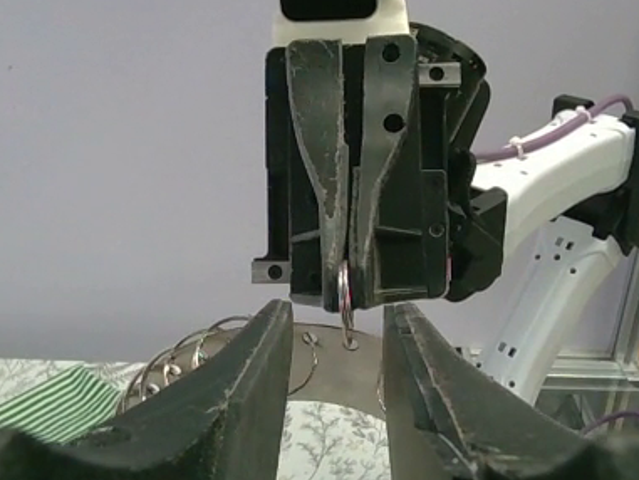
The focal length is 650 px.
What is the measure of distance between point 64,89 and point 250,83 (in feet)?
0.734

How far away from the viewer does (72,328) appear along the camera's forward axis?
926 millimetres

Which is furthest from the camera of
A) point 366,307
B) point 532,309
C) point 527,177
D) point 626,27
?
point 626,27

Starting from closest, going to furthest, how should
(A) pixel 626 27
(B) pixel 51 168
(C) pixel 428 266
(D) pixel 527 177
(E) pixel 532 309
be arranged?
(C) pixel 428 266 < (D) pixel 527 177 < (E) pixel 532 309 < (A) pixel 626 27 < (B) pixel 51 168

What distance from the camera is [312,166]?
0.216 m

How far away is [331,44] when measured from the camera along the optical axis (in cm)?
24.8

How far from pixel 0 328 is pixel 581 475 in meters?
1.017

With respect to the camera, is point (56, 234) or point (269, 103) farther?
point (56, 234)

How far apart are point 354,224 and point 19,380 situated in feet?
2.578

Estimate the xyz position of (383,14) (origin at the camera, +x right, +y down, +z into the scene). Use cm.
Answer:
(2.7, -9.6, 27.5)

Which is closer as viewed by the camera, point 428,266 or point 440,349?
point 440,349

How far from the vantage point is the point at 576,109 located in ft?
1.726

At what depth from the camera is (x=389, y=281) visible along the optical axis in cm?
23.9

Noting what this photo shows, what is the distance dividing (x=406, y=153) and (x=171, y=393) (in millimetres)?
173

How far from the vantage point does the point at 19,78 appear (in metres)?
0.784

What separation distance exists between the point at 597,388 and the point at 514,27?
0.472 meters

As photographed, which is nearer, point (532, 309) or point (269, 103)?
point (269, 103)

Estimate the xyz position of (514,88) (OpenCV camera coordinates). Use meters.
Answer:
(0.228, -0.178, 0.751)

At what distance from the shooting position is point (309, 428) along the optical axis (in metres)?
0.762

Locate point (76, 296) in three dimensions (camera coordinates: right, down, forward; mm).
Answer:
(-331, 76, 904)

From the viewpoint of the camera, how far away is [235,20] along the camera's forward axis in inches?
29.10

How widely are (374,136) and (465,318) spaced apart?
2.324ft

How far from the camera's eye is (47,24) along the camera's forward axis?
2.477 feet
